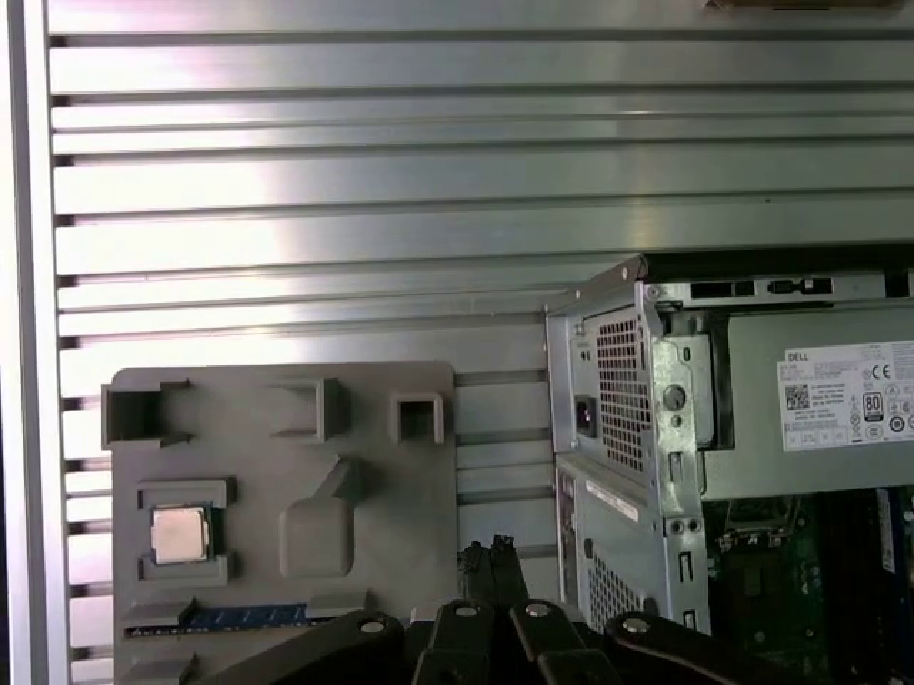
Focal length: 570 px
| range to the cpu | 34.5 cm |
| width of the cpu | 3.4 cm |
